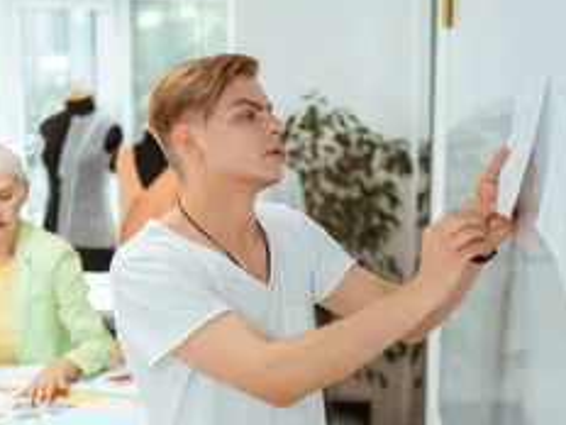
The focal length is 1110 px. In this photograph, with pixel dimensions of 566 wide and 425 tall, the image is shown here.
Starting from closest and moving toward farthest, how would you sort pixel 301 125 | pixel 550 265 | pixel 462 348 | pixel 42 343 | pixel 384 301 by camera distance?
pixel 384 301 < pixel 550 265 < pixel 462 348 < pixel 42 343 < pixel 301 125

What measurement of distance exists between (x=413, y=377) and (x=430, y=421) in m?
0.82

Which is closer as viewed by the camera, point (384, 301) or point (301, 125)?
point (384, 301)

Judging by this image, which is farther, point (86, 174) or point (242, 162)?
point (86, 174)

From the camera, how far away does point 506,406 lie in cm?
200

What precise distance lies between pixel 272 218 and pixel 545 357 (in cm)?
50

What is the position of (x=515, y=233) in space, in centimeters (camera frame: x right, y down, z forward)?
(34, 3, 159)

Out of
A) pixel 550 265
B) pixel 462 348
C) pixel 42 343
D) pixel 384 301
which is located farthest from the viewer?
pixel 42 343

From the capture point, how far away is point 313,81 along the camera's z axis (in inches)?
189

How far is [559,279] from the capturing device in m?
1.55

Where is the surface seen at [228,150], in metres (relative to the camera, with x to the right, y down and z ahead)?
(-0.08, -0.09, 1.64)

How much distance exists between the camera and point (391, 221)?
458cm

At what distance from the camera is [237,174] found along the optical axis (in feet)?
5.43

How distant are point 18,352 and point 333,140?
6.07 feet

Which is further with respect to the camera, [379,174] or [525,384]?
[379,174]

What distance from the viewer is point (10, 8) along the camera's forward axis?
17.3 feet

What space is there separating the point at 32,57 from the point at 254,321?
386 cm

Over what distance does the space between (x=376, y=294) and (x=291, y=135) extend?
9.16ft

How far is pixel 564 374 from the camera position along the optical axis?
1.60m

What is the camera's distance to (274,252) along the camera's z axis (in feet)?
5.79

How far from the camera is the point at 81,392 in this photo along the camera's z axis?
2.83 m

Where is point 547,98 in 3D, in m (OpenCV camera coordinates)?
(0.38, -0.16, 1.59)

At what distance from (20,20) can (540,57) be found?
3974mm
